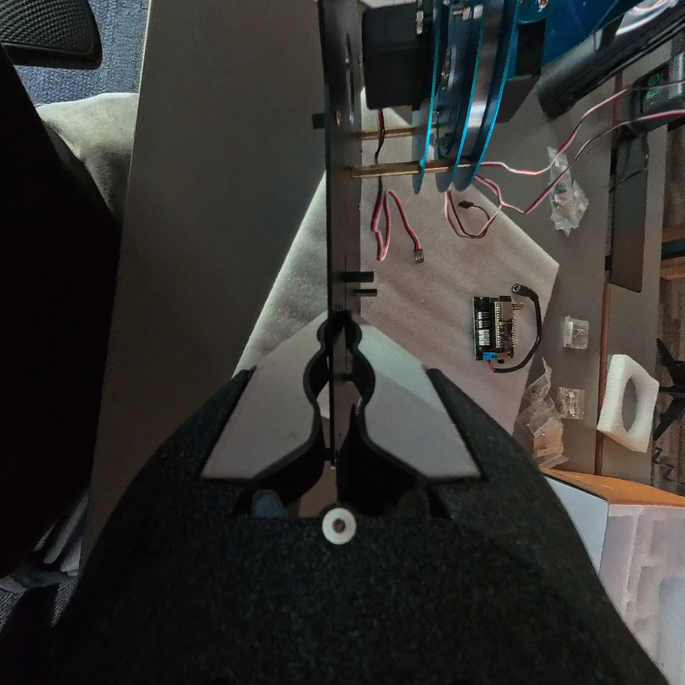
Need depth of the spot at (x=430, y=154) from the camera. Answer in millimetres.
260 mm
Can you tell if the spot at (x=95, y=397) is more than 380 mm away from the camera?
No
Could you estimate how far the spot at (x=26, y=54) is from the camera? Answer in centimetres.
22.5 cm
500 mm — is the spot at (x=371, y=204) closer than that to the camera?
Yes
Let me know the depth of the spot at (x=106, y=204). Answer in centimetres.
25.2 cm
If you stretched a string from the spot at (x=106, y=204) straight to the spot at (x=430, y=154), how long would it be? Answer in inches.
11.4 in
